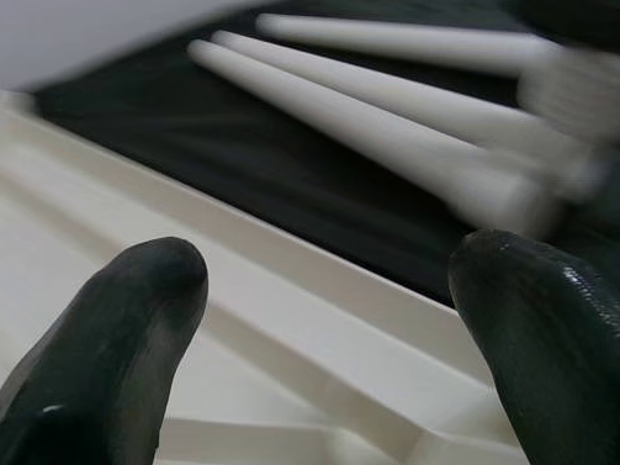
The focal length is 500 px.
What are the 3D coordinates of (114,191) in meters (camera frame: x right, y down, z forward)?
(-0.124, -0.026, 0.312)

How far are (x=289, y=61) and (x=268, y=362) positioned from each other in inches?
12.94

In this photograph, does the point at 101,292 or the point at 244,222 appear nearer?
the point at 101,292

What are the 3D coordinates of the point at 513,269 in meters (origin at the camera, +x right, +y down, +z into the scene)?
(0.032, 0.006, 0.081)

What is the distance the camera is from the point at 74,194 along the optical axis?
31.9 cm

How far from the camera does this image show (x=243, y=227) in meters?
0.26

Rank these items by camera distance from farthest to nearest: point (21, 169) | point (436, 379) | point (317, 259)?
1. point (21, 169)
2. point (317, 259)
3. point (436, 379)

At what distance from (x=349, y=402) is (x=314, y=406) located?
0.56 inches

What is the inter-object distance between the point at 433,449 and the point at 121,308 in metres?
0.12

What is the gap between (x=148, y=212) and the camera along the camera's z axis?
0.959 feet

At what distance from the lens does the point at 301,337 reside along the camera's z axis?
21.3cm

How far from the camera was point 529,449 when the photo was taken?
7.8 centimetres

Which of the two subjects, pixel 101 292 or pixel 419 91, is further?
pixel 419 91

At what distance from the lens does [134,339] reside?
65 millimetres

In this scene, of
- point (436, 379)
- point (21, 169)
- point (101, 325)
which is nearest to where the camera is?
point (101, 325)

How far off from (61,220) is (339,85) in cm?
23.3

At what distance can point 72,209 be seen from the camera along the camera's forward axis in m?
0.31

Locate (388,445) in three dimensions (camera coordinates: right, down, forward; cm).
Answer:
(2.5, 6.9, 16.6)

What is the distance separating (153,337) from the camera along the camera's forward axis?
71 mm

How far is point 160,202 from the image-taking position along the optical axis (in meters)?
0.29

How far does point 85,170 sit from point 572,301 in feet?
1.08

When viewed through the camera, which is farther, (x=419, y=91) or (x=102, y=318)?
(x=419, y=91)

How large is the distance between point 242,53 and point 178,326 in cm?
46.4
